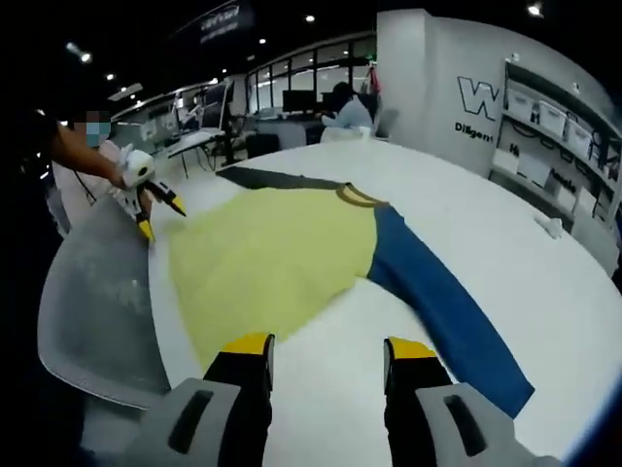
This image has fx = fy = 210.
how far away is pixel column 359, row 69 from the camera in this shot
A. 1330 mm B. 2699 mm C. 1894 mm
B. 2699 mm
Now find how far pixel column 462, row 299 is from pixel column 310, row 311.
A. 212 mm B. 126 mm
A. 212 mm
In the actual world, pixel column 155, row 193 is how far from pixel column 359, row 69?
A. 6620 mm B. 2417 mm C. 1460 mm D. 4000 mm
D. 4000 mm
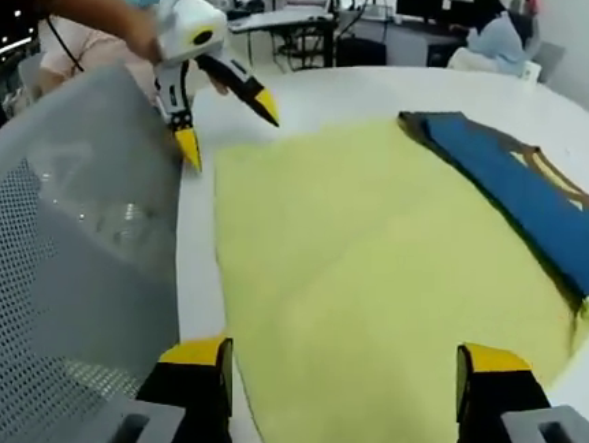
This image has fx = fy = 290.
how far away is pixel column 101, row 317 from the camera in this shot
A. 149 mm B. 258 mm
A. 149 mm
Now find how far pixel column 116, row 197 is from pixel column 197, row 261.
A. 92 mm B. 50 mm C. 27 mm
A. 92 mm
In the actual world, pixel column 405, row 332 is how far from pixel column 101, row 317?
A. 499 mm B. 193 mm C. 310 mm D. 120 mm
B. 193 mm
